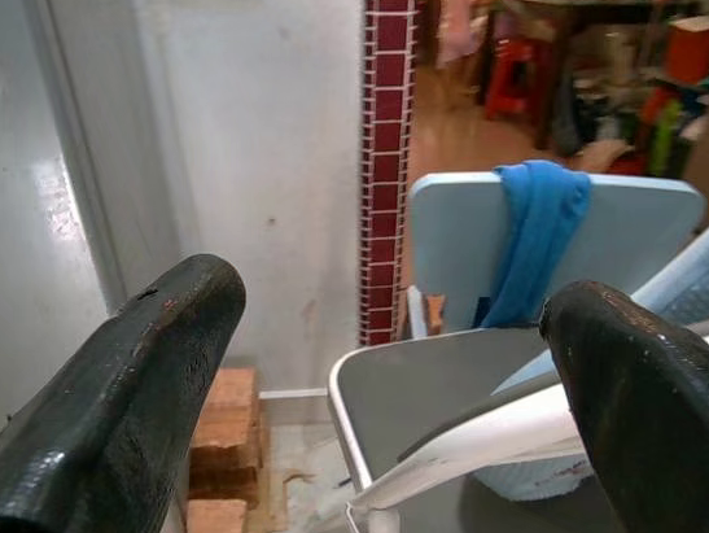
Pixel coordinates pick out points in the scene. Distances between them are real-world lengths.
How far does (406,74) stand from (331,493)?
0.769 meters

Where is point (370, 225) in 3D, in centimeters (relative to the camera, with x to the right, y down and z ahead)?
(2.6, -7.2, 91.5)

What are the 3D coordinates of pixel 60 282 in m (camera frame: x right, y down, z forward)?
(-0.259, 0.014, 0.454)

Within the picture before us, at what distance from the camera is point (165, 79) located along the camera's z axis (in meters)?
0.794

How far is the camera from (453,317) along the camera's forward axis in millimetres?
806

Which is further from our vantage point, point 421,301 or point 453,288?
point 421,301

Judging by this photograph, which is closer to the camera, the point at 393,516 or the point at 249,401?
the point at 393,516

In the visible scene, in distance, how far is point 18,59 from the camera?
0.372 meters

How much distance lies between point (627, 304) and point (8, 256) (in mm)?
484

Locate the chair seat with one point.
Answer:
[449, 387]

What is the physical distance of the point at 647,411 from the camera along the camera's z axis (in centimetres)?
7.2

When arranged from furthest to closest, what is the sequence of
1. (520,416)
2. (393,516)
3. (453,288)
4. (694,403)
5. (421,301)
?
(421,301), (453,288), (393,516), (520,416), (694,403)

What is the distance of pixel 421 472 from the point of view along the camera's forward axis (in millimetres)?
287

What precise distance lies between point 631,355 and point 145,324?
0.069 meters

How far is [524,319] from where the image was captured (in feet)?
2.512

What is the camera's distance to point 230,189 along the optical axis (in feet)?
2.901

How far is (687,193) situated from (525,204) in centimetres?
20.6

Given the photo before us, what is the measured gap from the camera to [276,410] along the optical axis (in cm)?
112.3
